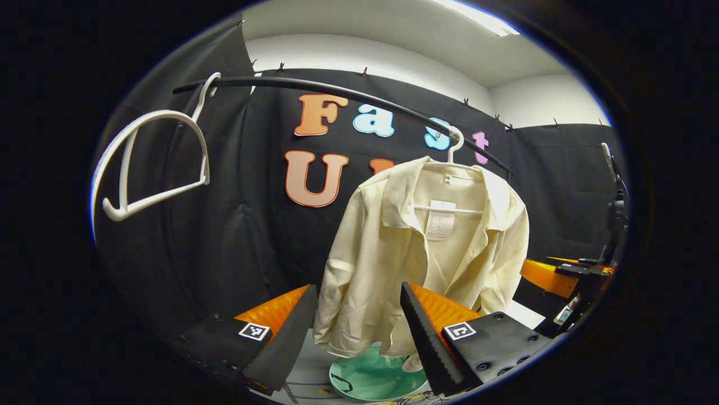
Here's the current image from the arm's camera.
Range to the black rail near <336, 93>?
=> 8.1in.
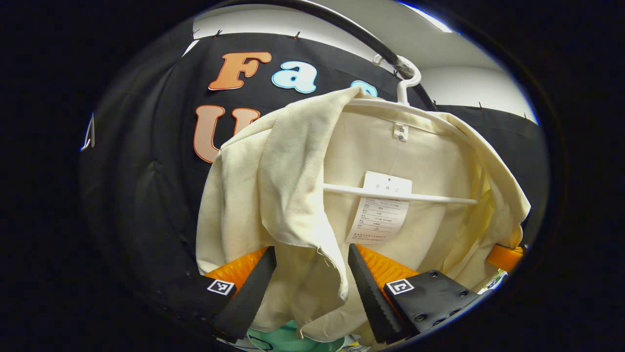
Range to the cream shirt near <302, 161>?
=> 4.7in.
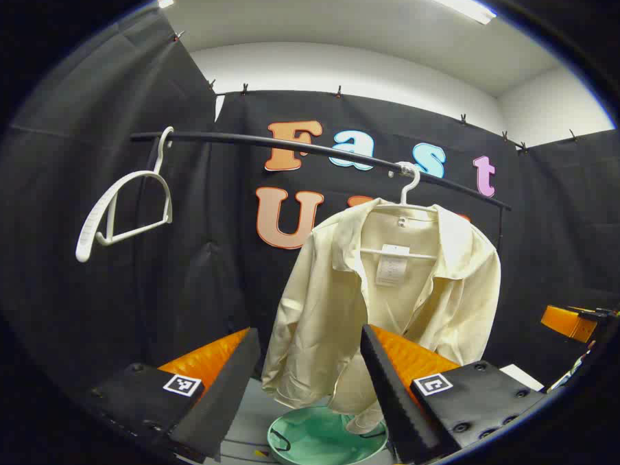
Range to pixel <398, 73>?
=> 41.0in.
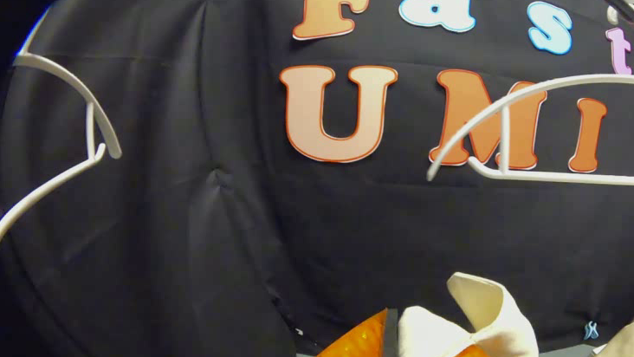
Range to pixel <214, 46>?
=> 27.3in.
